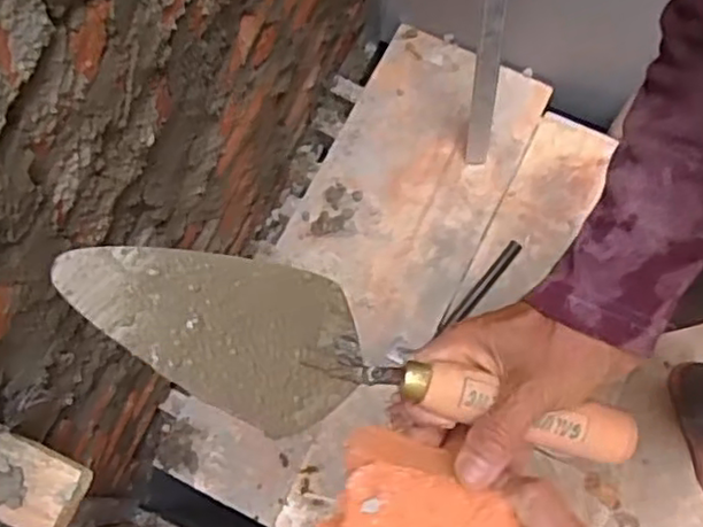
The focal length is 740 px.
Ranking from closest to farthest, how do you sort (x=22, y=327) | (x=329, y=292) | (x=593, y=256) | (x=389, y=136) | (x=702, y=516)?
(x=593, y=256)
(x=329, y=292)
(x=22, y=327)
(x=702, y=516)
(x=389, y=136)

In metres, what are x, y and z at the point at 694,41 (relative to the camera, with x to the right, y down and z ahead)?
(0.163, -0.105, 0.375)

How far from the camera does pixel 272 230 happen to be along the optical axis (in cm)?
130.3

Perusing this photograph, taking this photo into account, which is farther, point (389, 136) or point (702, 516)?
point (389, 136)

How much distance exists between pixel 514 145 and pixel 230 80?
2.088 ft

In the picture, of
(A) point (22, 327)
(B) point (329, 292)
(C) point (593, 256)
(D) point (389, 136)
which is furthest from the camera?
(D) point (389, 136)

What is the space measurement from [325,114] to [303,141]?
0.062m

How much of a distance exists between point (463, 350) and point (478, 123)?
896 mm

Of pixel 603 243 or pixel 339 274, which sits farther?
pixel 339 274

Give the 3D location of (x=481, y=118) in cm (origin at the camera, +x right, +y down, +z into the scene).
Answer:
(20.9, -23.1, 123.8)

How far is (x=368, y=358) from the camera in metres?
1.196

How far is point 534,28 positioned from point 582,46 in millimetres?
92

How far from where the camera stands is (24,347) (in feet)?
1.858

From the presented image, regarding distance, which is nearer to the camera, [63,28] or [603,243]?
[603,243]

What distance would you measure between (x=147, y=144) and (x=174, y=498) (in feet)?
3.032

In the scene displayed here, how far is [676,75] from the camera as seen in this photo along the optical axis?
38.0 cm

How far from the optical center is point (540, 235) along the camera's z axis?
1.259m

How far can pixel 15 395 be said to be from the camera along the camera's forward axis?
586mm

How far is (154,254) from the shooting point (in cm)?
39.0

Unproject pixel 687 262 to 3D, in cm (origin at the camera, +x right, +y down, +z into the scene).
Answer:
(16.8, 0.0, 38.3)

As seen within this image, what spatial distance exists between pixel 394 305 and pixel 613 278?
84.8 centimetres

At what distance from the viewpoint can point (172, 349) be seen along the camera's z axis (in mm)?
387

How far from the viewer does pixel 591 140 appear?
1.320 meters
